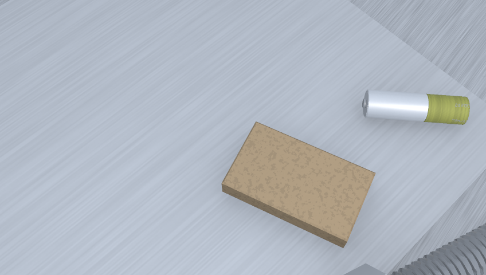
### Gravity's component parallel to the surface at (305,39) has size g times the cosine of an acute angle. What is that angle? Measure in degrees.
90

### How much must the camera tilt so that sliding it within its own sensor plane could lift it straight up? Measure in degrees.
63

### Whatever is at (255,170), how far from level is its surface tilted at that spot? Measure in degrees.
0

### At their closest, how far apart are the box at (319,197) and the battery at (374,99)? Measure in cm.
3

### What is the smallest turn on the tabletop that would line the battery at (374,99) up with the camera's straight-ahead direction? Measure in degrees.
84

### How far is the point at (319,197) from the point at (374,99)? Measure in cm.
6

